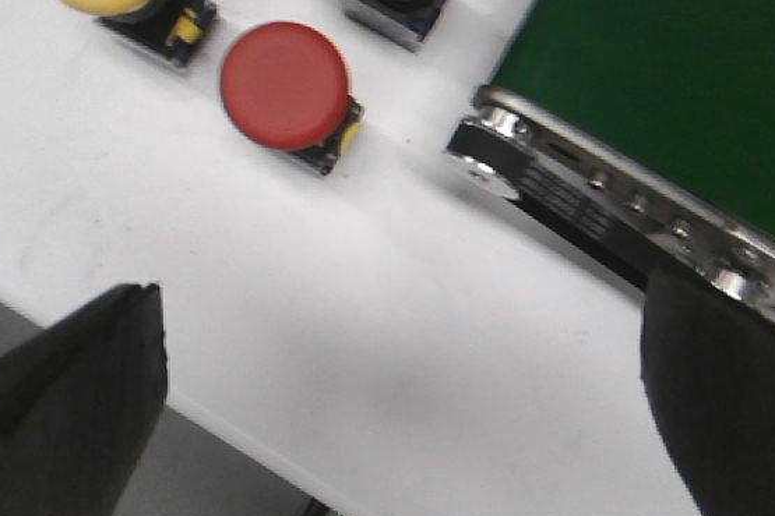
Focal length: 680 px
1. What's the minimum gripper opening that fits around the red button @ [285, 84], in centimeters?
Around 3.7 cm across.
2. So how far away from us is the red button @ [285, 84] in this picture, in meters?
I'd say 0.200 m.
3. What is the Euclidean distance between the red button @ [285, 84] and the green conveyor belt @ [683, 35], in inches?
Estimated: 4.8 in.
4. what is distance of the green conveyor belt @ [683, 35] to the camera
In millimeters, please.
I'd estimate 212 mm.
